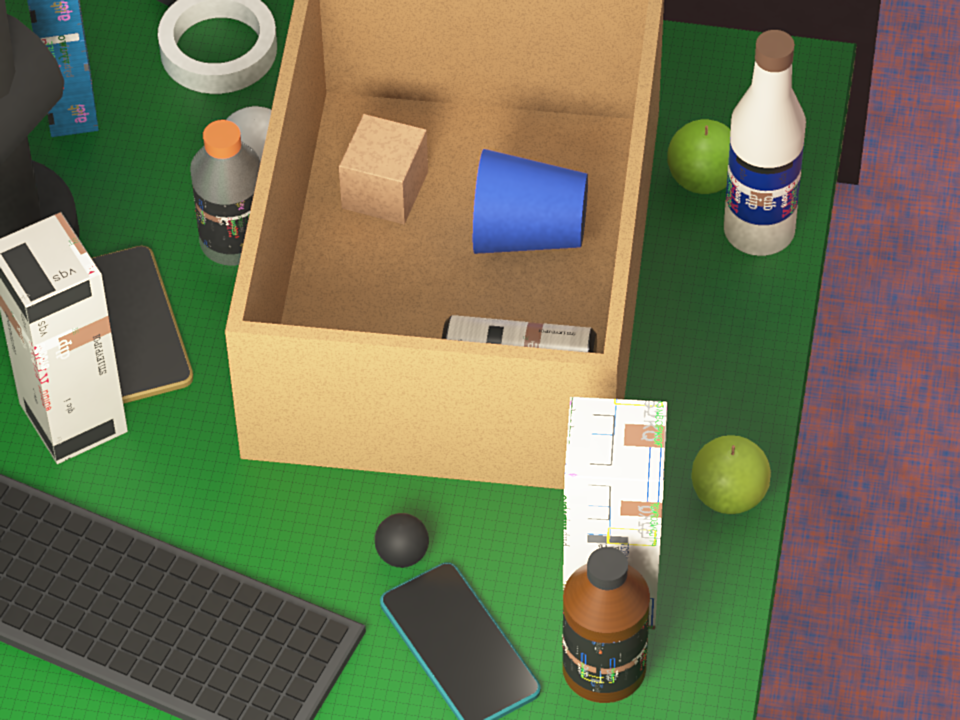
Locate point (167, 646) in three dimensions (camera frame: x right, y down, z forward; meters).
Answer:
(-0.240, 0.220, 2.602)

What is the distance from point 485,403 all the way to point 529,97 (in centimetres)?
39.9

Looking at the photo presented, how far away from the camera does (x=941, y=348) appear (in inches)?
140.24

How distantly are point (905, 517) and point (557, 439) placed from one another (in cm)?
87.4

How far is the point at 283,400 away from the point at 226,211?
209 mm

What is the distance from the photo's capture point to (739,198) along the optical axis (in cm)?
279.5

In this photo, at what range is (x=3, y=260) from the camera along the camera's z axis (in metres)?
2.58

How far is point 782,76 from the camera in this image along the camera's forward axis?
2.69m

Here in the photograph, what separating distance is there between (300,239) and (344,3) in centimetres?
20.2

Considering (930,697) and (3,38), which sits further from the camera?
(930,697)

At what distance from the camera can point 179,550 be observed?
8.719 feet

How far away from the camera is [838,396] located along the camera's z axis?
3.53 meters

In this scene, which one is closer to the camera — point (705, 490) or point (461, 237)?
point (705, 490)

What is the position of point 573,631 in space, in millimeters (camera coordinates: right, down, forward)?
(70, 202, 2526)

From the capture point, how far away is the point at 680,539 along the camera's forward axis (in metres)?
2.67

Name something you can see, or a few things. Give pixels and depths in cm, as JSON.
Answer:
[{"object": "bottle", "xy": [605, 627], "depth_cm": 250.4}]

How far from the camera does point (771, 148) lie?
2.73 m

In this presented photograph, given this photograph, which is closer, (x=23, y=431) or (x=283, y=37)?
(x=23, y=431)
